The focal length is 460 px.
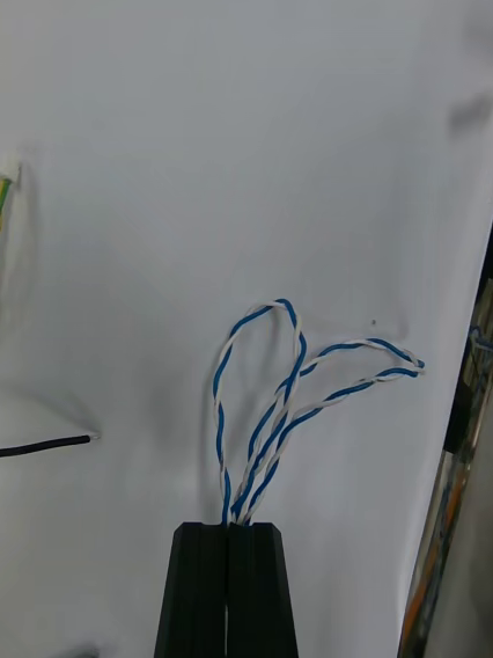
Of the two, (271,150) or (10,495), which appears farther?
(10,495)

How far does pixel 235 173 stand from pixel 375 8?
0.044 metres

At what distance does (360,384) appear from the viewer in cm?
11.8

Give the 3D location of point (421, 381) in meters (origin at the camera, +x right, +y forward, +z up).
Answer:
(0.045, 0.120, -0.014)

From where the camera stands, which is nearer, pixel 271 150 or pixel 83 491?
pixel 271 150

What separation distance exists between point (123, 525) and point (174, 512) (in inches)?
0.58

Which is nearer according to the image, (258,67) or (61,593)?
(258,67)

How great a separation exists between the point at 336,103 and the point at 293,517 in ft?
0.349

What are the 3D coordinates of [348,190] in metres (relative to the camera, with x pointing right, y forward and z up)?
(0.023, 0.104, 0.031)

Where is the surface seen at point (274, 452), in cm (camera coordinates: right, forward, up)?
(0.7, 12.3, -3.3)

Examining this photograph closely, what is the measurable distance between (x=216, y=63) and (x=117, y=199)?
36mm

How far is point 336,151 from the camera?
0.330 ft

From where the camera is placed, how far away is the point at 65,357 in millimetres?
110

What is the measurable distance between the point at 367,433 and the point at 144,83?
10.0cm

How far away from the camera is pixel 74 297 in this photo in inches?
4.18

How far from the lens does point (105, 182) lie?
9.9cm

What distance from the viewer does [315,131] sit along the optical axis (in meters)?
0.099

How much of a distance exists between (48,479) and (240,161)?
9.5 centimetres

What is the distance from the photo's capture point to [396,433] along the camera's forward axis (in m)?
0.124

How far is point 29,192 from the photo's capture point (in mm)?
98

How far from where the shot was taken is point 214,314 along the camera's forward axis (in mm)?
110
